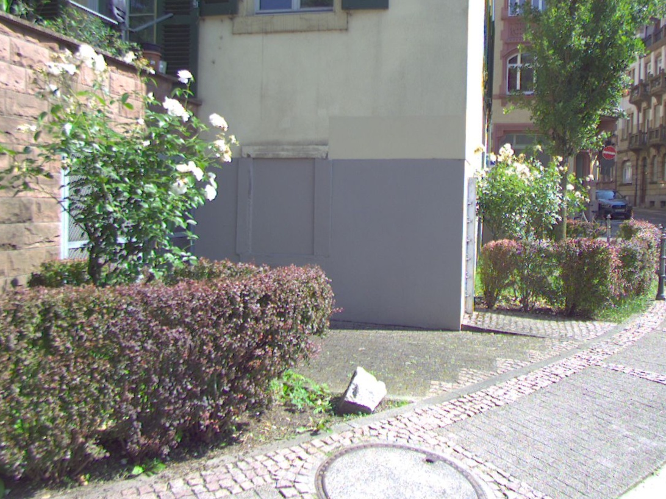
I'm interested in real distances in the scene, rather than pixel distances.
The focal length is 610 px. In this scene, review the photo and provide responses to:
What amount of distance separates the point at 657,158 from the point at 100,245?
46069 millimetres

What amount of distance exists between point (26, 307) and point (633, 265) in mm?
6527

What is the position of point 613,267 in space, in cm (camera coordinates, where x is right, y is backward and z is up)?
(322, -685, -19)

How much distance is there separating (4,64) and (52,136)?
53 centimetres

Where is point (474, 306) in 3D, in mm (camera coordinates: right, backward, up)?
(1608, -6834, -611)

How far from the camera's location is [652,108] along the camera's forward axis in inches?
1696

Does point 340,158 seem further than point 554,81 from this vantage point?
No

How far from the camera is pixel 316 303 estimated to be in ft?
21.6

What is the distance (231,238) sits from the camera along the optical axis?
6.82 meters

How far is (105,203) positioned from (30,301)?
172 centimetres

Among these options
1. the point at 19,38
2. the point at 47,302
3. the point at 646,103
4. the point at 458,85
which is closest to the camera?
the point at 19,38

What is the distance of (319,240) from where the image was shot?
21.5 feet

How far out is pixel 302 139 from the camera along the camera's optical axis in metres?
6.55

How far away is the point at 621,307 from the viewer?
7.31m

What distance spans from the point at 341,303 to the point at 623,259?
3.42m

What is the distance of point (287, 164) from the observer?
6.58 m

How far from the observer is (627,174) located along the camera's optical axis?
47.5 m

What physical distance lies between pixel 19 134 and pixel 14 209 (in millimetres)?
512

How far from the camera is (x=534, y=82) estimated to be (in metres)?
11.6

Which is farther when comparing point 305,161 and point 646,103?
point 646,103

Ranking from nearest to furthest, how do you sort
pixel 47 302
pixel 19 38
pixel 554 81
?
1. pixel 19 38
2. pixel 47 302
3. pixel 554 81

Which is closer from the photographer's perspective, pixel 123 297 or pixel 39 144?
pixel 39 144

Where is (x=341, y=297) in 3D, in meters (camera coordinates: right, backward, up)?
(0.09, -6.53, -0.49)
